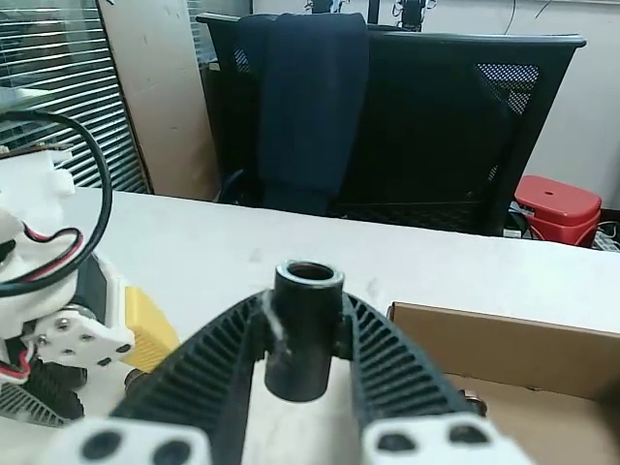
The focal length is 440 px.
What's the range from the camera to the point at (88, 375) in inches?
Approximately 11.3 inches.
Which is farther out, the point at (401, 72) or the point at (66, 237)?
The point at (401, 72) sits farther back.
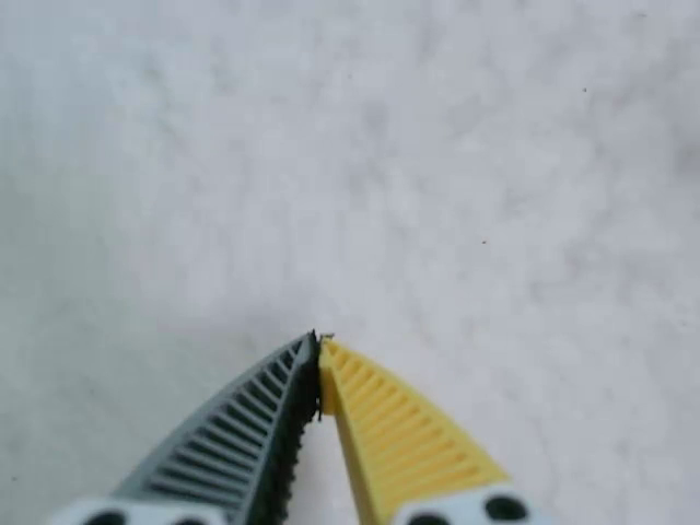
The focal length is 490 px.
What's the range from the camera to the point at (576, 305) in inches?
Approximately 6.1 inches.
Which is farther out, the point at (305, 455) or the point at (72, 89)?
The point at (72, 89) sits farther back.
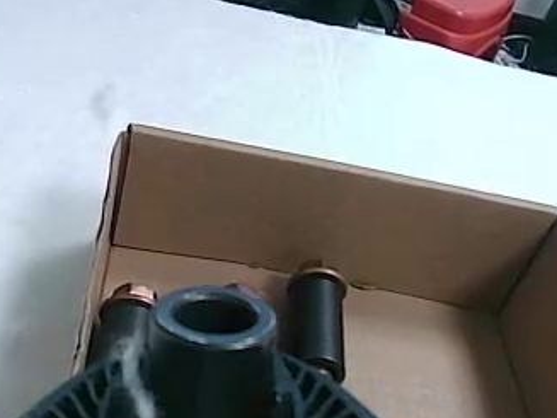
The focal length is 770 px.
What's the range from the camera to the point at (314, 142) in inches?
Approximately 14.5 inches.
Which is farther out, the point at (516, 401) or the point at (534, 132)?
The point at (534, 132) sits farther back.
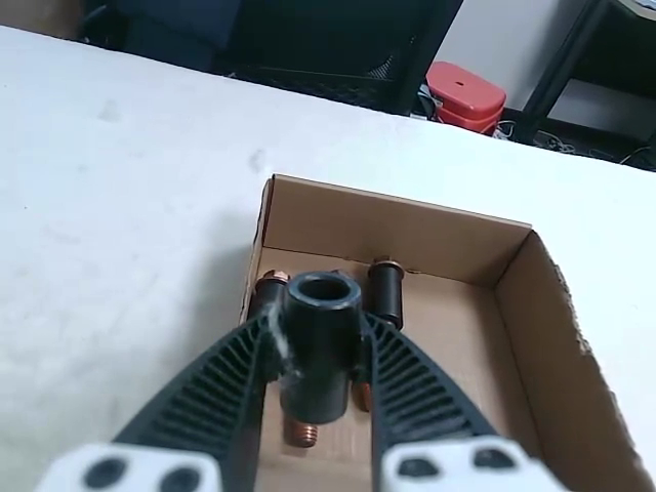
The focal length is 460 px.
What's the range from the camera to the point at (568, 448) in inches?
Approximately 8.5 inches.
Which is farther out, the point at (435, 173) or the point at (158, 345)?
The point at (435, 173) sits farther back.
